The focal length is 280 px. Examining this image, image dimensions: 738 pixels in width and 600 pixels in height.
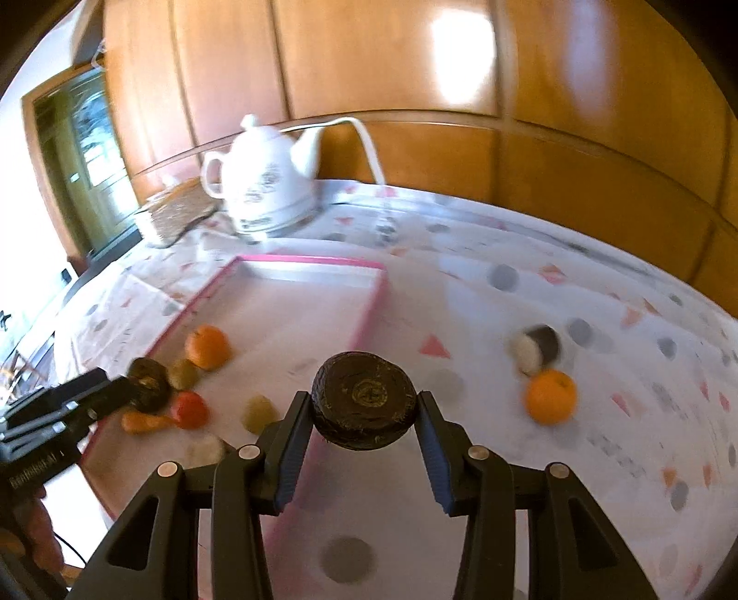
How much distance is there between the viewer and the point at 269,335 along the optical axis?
24.9 cm

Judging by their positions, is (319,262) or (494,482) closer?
(494,482)

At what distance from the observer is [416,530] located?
0.130 meters

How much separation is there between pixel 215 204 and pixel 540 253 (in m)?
0.654

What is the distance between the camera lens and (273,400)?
0.651ft

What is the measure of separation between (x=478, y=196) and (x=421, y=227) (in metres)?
0.111

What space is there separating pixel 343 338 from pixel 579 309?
239 millimetres

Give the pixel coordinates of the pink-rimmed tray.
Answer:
[366,304]

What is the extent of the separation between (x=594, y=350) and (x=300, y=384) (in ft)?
0.881

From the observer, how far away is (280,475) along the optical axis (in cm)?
6.9

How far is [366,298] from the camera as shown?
0.875 ft

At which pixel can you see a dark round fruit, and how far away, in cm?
(364,399), 10.6 cm

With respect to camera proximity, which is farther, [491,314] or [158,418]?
[491,314]

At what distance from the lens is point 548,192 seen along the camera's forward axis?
309 millimetres

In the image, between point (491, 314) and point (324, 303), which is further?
point (324, 303)

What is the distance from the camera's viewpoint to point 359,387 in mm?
109

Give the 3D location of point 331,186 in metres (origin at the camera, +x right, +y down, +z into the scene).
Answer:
(-0.056, -0.238, 0.459)

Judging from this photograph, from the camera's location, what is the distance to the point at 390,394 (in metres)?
0.107

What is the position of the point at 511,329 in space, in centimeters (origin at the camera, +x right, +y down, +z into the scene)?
(13.4, 0.7, 23.2)
